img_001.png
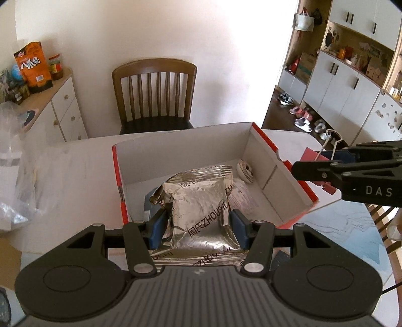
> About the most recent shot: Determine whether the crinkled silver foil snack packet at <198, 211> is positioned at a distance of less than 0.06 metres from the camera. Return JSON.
{"result": false}
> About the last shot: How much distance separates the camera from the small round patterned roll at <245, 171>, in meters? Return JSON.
{"result_m": 0.376}
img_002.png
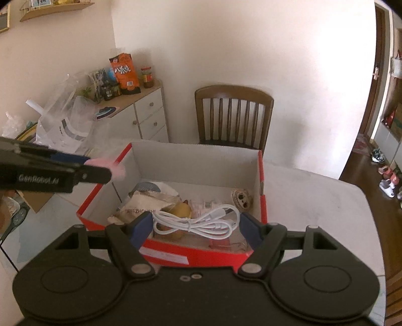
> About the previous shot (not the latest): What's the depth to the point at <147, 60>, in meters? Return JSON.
{"result_m": 0.847}
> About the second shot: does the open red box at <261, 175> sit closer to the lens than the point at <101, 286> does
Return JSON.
{"result": false}
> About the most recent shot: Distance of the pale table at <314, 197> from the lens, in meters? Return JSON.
{"result_m": 0.375}
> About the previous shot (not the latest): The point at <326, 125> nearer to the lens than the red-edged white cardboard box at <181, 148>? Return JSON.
{"result": false}
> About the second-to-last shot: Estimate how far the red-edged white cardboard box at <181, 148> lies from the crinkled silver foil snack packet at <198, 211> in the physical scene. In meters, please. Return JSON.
{"result_m": 0.234}
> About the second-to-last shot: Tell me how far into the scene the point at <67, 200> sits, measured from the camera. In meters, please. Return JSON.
{"result_m": 0.318}
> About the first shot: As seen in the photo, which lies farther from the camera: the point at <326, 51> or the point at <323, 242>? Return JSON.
{"result": "point at <326, 51>"}
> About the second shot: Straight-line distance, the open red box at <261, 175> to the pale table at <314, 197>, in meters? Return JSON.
{"result_m": 0.197}
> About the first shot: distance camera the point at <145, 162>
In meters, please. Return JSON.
{"result_m": 0.342}
